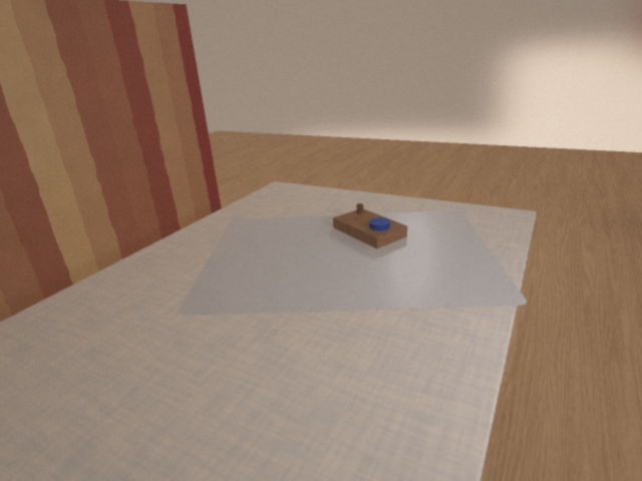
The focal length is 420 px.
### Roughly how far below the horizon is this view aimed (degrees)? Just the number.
25

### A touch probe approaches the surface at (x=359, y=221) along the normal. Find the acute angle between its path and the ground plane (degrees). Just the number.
90

